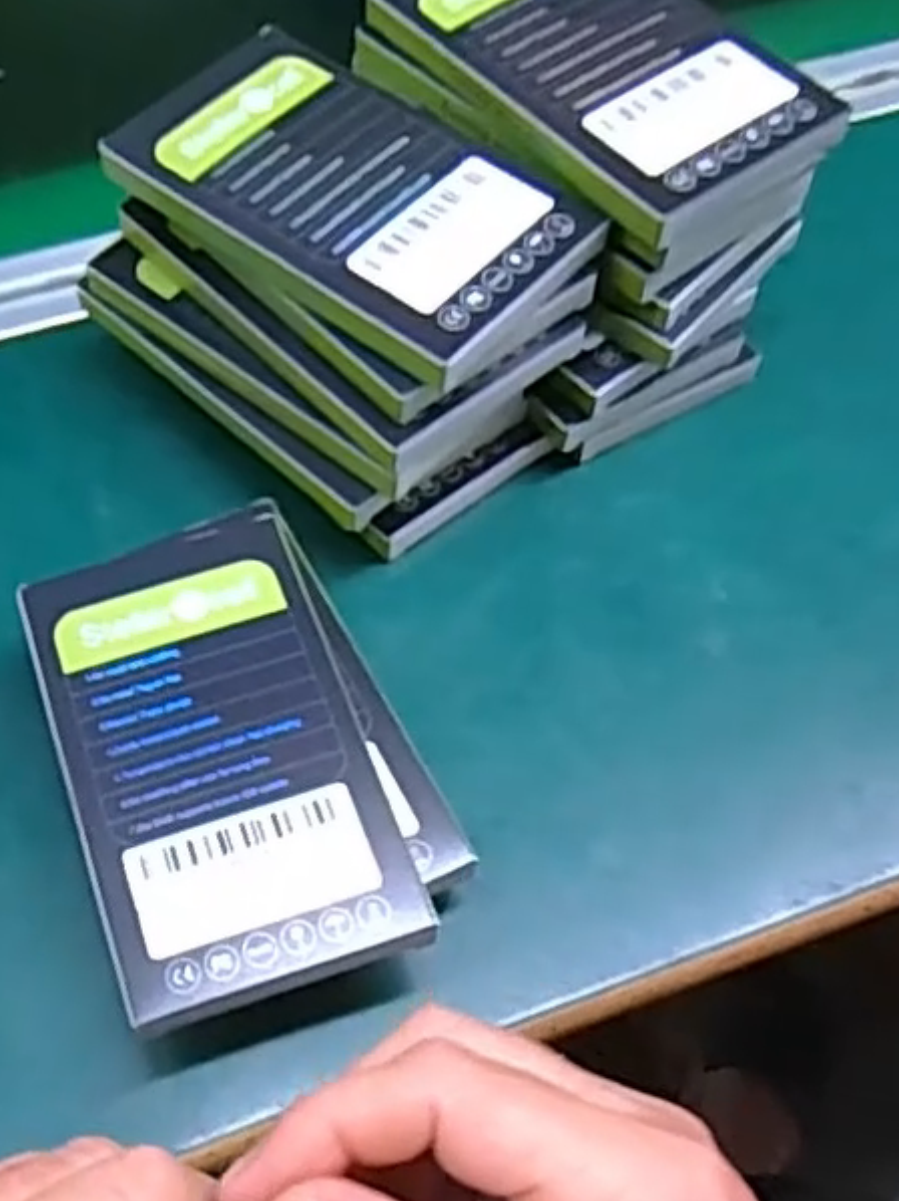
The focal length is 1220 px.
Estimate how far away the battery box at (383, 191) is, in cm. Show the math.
Opposite edges: (156, 102), (528, 333)
Physical span ≈ 13.0 cm
Apparent span = sqrt((528 - 156)^2 + (333 - 102)^2) = 438 px
Depth = focal length * physical span / apparent span = 1220 * 13.0 / 438 = 36.2 cm
